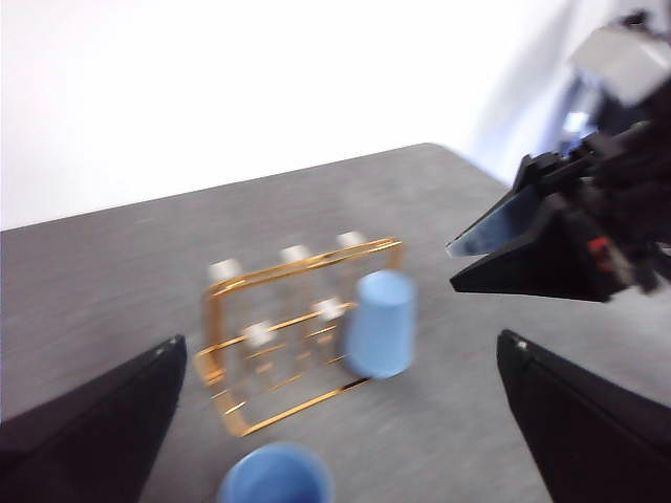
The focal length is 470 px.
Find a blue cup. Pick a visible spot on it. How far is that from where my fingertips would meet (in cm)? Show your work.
Where the fingertips would meet: pixel (343, 348), depth ≈ 13.3 cm
Blue cup: pixel (381, 329), depth ≈ 53.1 cm
Ahead = object depth - fingertip depth = 53.1 - 13.3 = 39.8 cm
Right of the fingertips ≈ 4.2 cm
Down from the fingertips ≈ 6.0 cm
Distance = √(ahead² + right² + down²) = √(39.8² + 4.2² + 6.0²) = 40.5 cm
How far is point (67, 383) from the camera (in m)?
0.54
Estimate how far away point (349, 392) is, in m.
0.58
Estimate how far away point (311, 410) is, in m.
0.56
